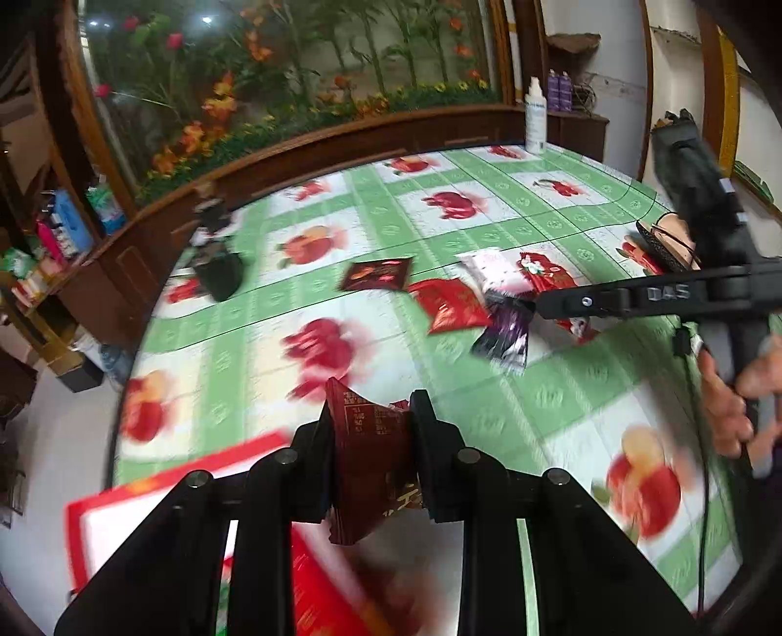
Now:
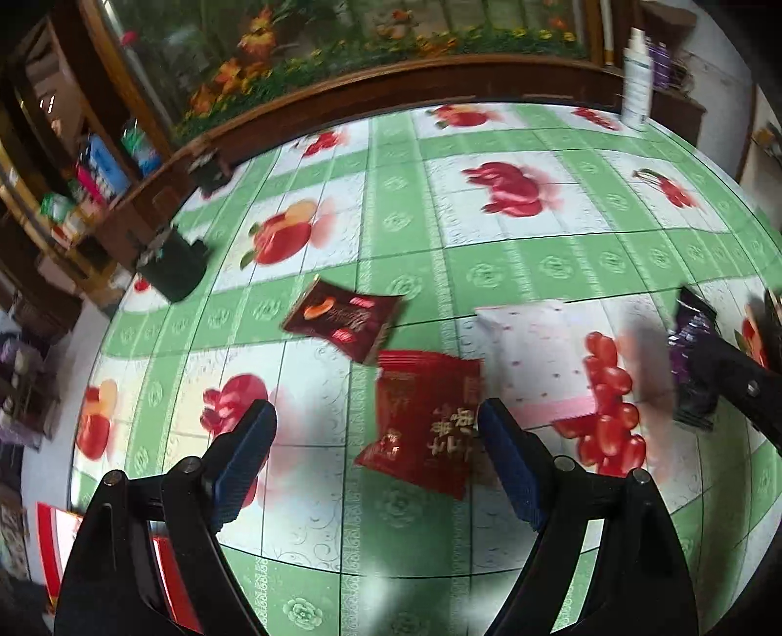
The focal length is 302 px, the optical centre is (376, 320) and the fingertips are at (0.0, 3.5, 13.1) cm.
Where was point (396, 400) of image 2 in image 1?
[436, 298]
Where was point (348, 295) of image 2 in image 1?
[379, 262]
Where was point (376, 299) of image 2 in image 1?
[398, 260]
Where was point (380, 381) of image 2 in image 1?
[420, 295]
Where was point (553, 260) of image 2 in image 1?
[488, 234]
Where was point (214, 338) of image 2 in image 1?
[276, 310]
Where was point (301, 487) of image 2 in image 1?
[385, 362]
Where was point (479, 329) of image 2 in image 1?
[458, 268]
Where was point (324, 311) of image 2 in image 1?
[367, 273]
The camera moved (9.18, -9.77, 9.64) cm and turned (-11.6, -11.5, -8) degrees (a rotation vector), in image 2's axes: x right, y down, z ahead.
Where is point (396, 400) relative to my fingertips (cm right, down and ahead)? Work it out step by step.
Same point in image 1: (436, 298)
Lens distortion: small
With the camera's turn undone = (436, 298) rotated by (11.6, 11.5, 8) degrees = (513, 245)
Shift in y = 245 - 400 = -155 px
Pixels from centre = 245 - 320 = -75 px
Depth = (focal length × move down - pixels from centre × move ahead) / shift = (302 × (-9.77) - (-75) × 9.64) / (-155) = (-2950.54 - (-723)) / (-155) = -2227.54 / (-155) = 14.4 cm
Right of the camera = (x - centre x) × depth / focal length = (396 - 376) × 14.4 / 302 = 1.0 cm
Down from the camera = (y - centre y) × depth / focal length = (400 - 320) × 14.4 / 302 = 3.8 cm
From the fingertips = (right, down, depth) - fingertips = (1.0, 3.8, 14.4) - (0.0, 3.5, 13.1) = (1.0, 0.3, 1.3) cm
Between the fingers? maybe
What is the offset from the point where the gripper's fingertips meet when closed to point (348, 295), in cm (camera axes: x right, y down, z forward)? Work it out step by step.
Same point in image 1: (379, 262)
Lens distortion: small
With the camera's turn undone = (379, 262) rotated by (11.6, 11.5, 8) degrees = (456, 198)
Shift in x = 456 - 348 = 108 px
Pixels from centre = 456 - 376 = 80 px
Depth = (focal length × move right - pixels from centre × move ahead) / shift = (302 × 9.18 - 80 × 9.64) / 108 = (2772.36 - 771.2) / 108 = 2001.16 / 108 = 18.5 cm
Right of the camera = (x - centre x) × depth / focal length = (348 - 376) × 18.5 / 302 = -1.7 cm
Down from the camera = (y - centre y) × depth / focal length = (295 - 320) × 18.5 / 302 = -1.5 cm
From the fingertips = (right, down, depth) - fingertips = (-1.7, -1.5, 18.5) - (0.0, 3.5, 13.1) = (-1.7, -5.0, 5.4) cm
Between the fingers? no
